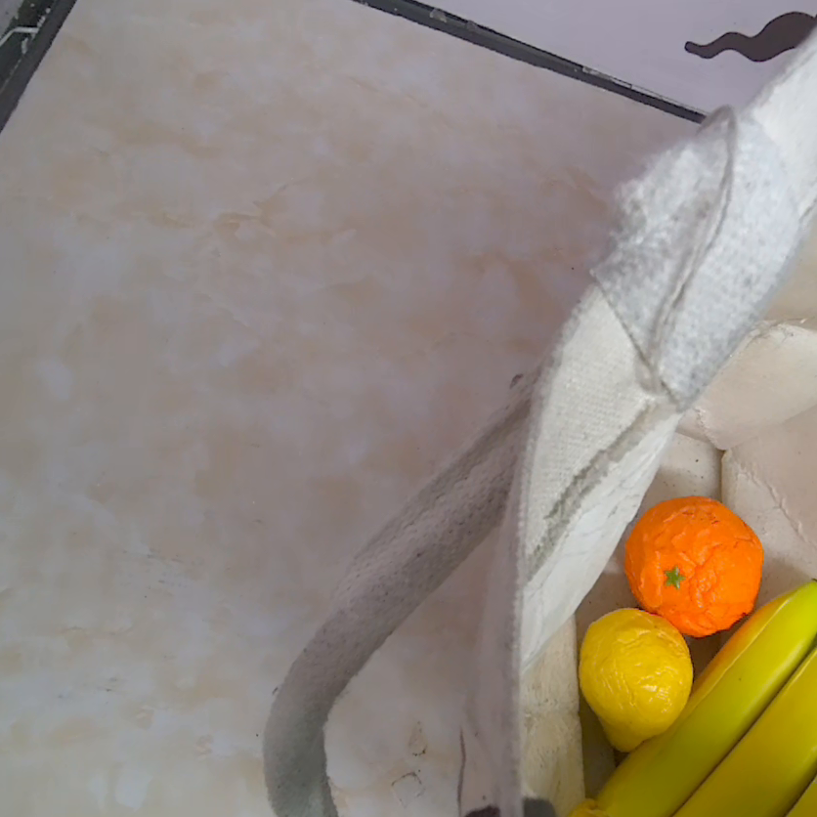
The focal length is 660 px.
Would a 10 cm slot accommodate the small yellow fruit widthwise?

Yes

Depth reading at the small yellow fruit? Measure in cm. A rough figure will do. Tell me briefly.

Roughly 30 cm from the viewpoint.

